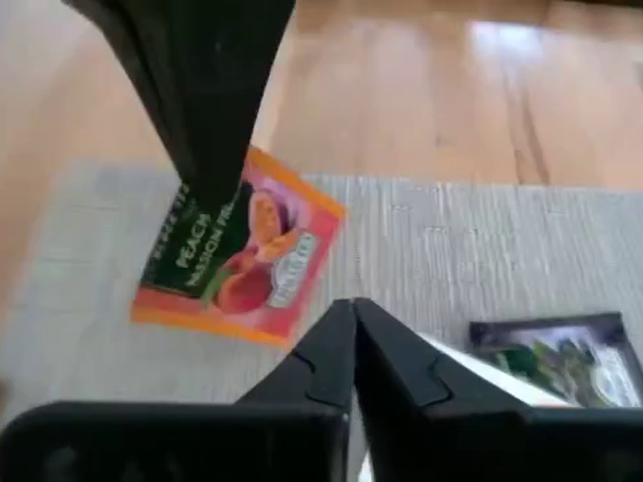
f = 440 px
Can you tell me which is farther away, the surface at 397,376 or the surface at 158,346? surface at 158,346
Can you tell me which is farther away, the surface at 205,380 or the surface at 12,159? surface at 12,159
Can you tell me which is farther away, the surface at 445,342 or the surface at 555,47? surface at 555,47
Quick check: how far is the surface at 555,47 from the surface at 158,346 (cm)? 33
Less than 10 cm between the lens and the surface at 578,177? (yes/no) no
